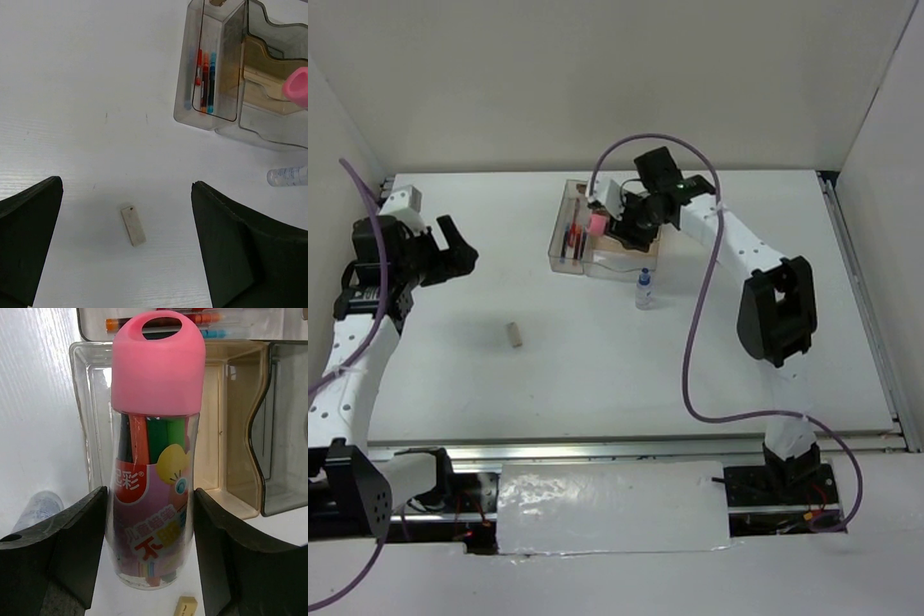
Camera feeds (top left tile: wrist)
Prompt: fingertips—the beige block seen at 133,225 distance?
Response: Around 22.1cm.

